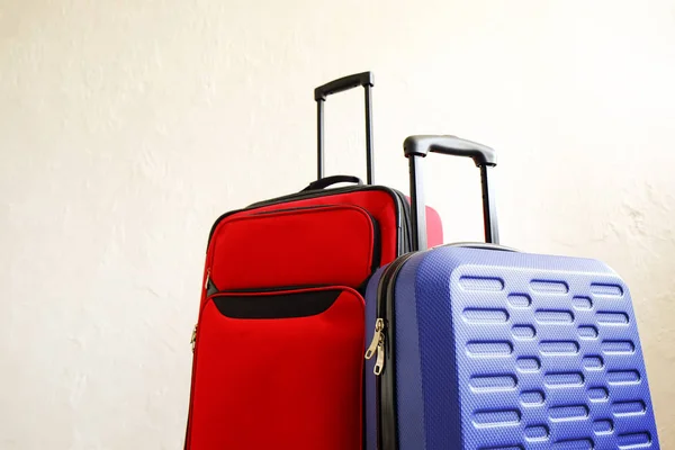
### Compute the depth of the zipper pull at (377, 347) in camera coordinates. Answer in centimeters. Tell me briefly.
Around 146 centimeters.

